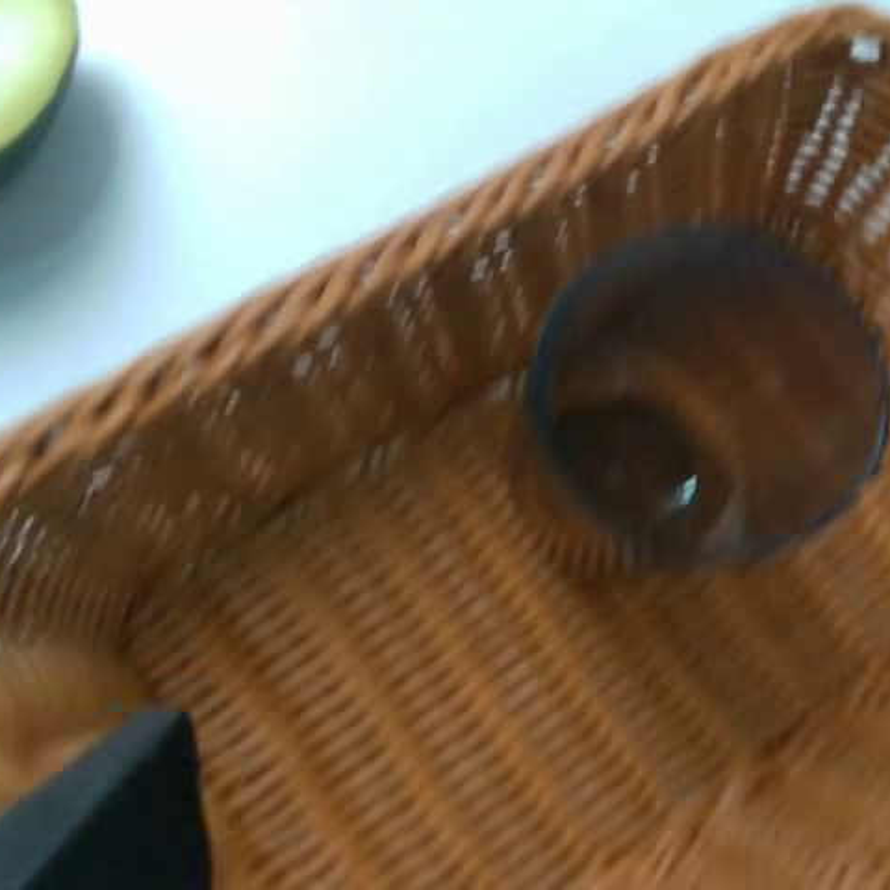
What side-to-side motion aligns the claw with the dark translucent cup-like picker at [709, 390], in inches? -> 1.9 in right, approximately.
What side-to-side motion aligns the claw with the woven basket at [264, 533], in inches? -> 3.1 in left, approximately.
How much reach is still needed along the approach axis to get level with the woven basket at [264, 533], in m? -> About 0.177 m along the axis.
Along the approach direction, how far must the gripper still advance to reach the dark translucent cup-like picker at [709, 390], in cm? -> 21.3 cm in the pointing direction.
